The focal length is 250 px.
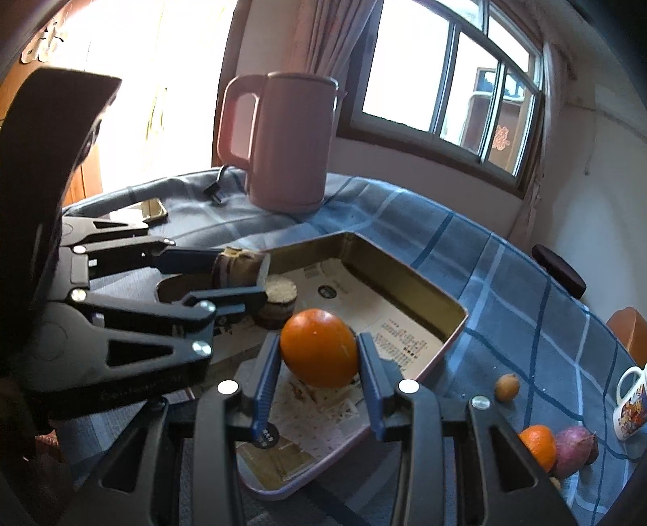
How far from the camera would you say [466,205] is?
1.472m

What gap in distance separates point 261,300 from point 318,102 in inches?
12.43

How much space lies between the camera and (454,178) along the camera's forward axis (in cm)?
131.5

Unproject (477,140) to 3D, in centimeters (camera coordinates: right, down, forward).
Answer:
(115.6, -97.6, 129.1)

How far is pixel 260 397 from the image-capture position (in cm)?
7.5

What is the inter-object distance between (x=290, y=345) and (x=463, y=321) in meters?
0.135

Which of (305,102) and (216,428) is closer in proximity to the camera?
(216,428)

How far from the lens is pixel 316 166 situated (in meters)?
0.368

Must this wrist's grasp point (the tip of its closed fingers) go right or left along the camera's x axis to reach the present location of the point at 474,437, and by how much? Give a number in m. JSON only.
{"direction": "right", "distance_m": 0.045}

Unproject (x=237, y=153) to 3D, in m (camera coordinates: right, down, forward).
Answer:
(-0.133, -0.212, 0.371)

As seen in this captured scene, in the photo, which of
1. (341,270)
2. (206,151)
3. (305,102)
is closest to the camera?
(341,270)

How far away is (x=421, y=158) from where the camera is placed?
1.182 meters

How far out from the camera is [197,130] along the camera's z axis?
882 millimetres

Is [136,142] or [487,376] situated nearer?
[487,376]

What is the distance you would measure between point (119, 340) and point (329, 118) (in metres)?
0.391

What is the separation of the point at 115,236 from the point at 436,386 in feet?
0.822

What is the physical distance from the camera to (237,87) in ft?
0.937

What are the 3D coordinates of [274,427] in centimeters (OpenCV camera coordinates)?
(-2.4, 9.0, 12.7)

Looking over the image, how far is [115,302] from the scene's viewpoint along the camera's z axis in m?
0.076

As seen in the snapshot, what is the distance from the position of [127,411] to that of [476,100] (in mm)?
2017

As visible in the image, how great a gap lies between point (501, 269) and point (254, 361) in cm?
36.0

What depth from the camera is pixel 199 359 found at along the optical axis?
80mm

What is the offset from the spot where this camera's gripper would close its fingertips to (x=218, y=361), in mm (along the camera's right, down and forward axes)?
(-69, 23, 27)

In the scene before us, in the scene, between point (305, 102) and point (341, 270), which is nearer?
point (341, 270)

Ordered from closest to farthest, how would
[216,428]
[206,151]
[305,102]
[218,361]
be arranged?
[216,428] → [218,361] → [305,102] → [206,151]

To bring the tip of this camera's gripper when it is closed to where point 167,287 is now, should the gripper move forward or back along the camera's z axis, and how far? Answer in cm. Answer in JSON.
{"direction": "forward", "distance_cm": 2.5}

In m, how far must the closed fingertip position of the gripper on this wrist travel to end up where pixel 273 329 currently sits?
0.070
